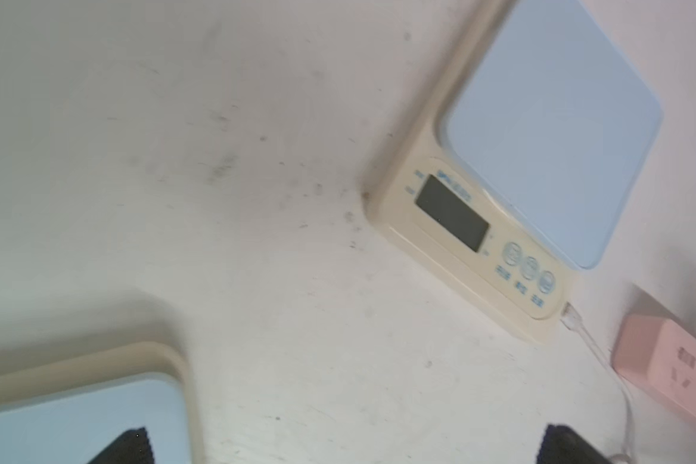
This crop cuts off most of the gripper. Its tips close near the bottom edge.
What is the depth gap between the gripper fingertips and the pink power strip, along the approach direction only in centimetres?
13.3 centimeters from the fingertips.
where's the electronic scale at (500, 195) from the tool tip, lateral vertical and depth
Use centimetres.
8.2 centimeters right, 0.2 centimeters up and 13.8 centimeters forward from the fingertips.
Which direction and how far sideways to align the fingertips with the pink power strip in centimetres?
20.2 centimeters right, roughly.
